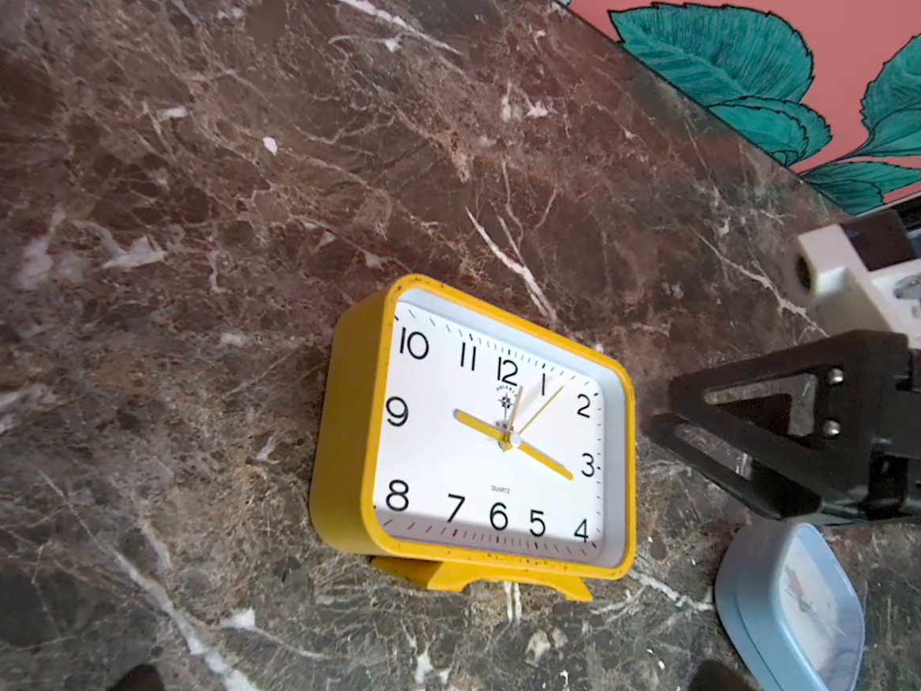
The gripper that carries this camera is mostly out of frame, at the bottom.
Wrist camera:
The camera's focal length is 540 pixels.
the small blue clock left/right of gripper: Right
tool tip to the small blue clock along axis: 172 millimeters
